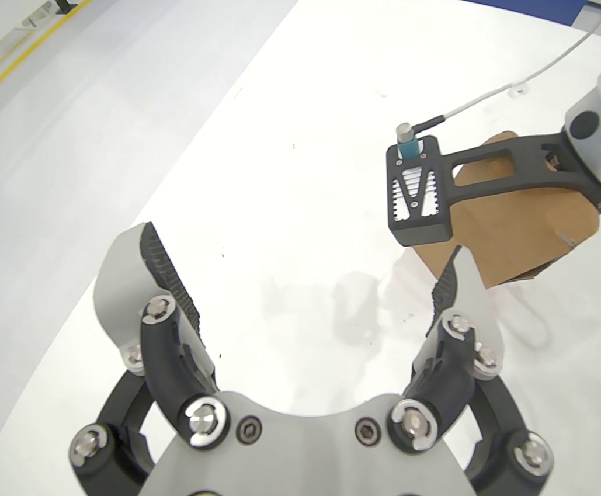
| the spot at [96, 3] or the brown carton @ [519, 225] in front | The brown carton @ [519, 225]. |
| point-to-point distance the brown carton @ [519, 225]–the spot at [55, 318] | 145.5 centimeters. |
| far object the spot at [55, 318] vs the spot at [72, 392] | The spot at [55, 318]. |
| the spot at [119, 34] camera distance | 170.2 centimeters. |
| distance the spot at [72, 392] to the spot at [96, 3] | 285.7 centimeters. |
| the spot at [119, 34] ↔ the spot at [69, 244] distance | 149.3 centimeters. |
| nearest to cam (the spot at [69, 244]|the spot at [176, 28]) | The spot at [69, 244]. |
